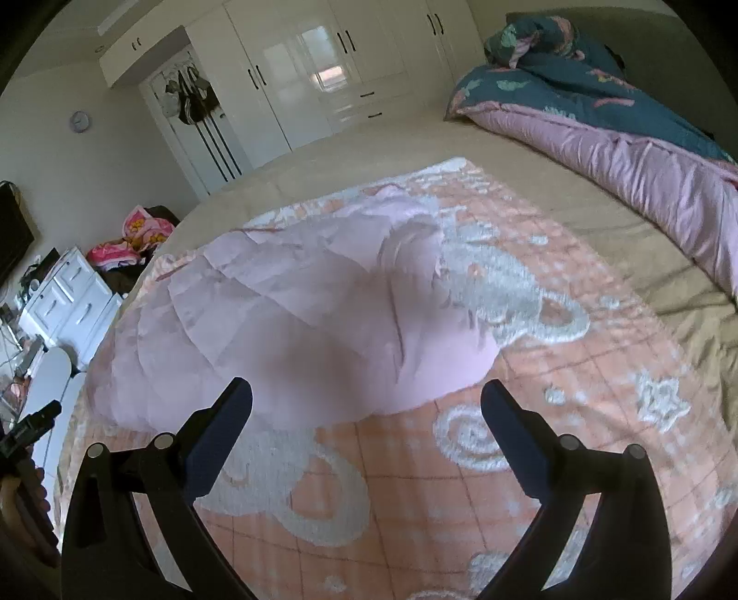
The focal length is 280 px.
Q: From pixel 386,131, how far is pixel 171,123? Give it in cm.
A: ~283.6 centimetres
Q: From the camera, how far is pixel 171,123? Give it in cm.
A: ~211.9 centimetres
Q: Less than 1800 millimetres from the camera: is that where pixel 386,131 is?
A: yes
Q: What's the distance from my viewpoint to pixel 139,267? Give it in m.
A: ~1.337 metres
